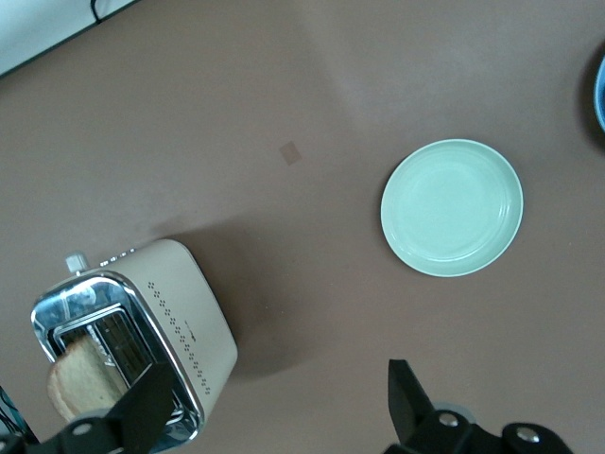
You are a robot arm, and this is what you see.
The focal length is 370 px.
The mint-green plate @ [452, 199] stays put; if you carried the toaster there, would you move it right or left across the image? right
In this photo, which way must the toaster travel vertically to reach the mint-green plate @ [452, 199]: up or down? up
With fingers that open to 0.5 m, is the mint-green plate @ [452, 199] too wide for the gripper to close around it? Nope
